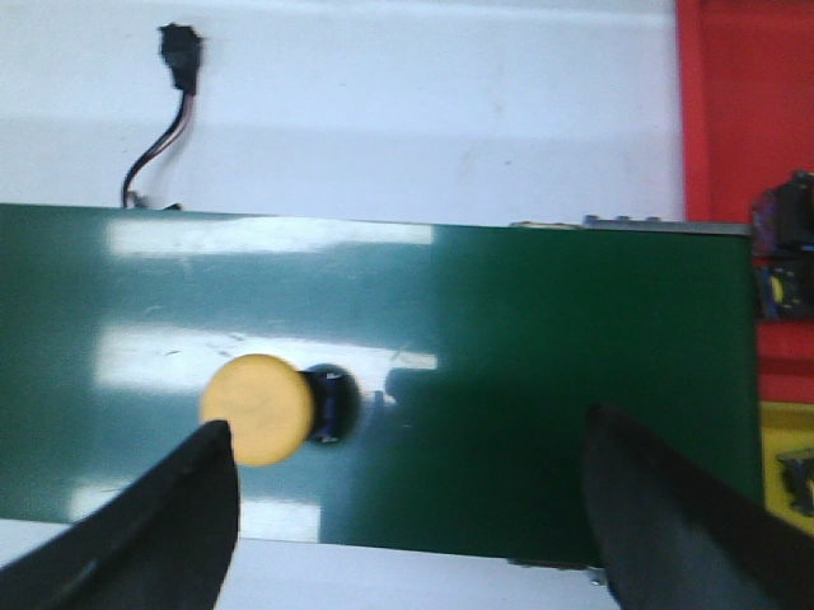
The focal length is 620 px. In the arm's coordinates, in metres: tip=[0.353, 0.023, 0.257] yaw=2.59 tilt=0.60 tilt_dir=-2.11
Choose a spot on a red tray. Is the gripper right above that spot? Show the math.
Red tray: pixel (744, 50)
Spot straight below the gripper: (421, 451)
Error right in the image ≈ 0.196 m
Error up in the image ≈ 0.227 m
Image right, in the arm's axes = (cos(yaw), sin(yaw)) = (cos(2.59), sin(2.59)) = (-0.852, 0.524)
Image up, in the arm's axes = (-sin(yaw), cos(yaw)) = (-0.524, -0.852)
Move = error right × image right + error up × image up = 0.196 × (-0.852, 0.524) + 0.227 × (-0.524, -0.852) = (-0.286, -0.091) m
Goal = tip + move = (0.353, 0.023) + (-0.286, -0.091) = (0.067, -0.068) m
Length of the move = √((-0.286)² + (-0.091)²) = 0.300 m
Lined up (within 0.02 m)? 0.300 ≥ 0.02, so no
